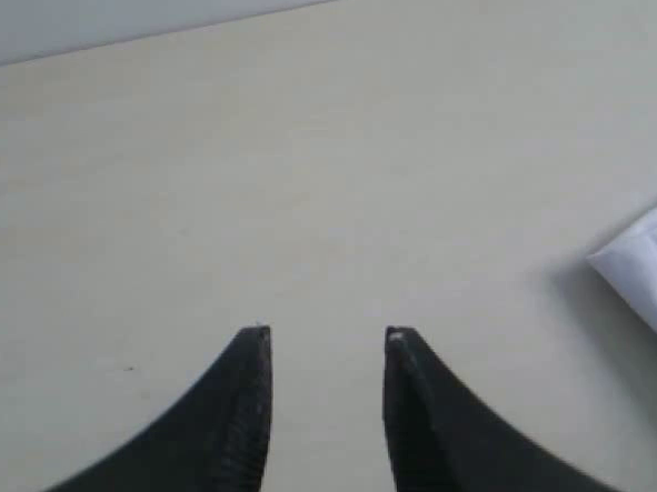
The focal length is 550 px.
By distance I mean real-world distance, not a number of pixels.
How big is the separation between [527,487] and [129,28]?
1.301 feet

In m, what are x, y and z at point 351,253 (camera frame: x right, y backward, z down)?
(0.014, -0.318, 0.004)

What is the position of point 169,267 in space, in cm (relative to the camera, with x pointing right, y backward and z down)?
(-8.9, -30.9, 1.2)

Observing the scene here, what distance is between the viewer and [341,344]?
29.4 cm

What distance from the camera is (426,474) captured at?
3.27 inches

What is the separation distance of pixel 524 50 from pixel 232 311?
28.3 centimetres

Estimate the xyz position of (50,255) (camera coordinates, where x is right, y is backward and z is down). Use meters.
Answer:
(-0.155, -0.308, 0.005)

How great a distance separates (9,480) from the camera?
25.8cm

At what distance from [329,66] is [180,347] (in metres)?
0.22

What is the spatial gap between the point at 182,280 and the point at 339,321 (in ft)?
0.29

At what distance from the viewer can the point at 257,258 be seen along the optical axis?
1.030ft

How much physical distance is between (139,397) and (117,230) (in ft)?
0.32

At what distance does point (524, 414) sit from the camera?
0.920 feet

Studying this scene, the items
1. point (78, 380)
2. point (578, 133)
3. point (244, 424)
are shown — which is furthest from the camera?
point (578, 133)

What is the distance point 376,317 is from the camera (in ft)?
0.99

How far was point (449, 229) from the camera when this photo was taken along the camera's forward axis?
0.33 metres

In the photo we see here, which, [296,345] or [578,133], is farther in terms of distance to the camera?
[578,133]

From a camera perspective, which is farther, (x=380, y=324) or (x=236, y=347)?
(x=380, y=324)

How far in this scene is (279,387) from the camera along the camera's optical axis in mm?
282

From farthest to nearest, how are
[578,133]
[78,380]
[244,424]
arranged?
[578,133], [78,380], [244,424]

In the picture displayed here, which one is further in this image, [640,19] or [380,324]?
[640,19]

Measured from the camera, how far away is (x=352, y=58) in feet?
1.27

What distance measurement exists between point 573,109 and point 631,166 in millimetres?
54
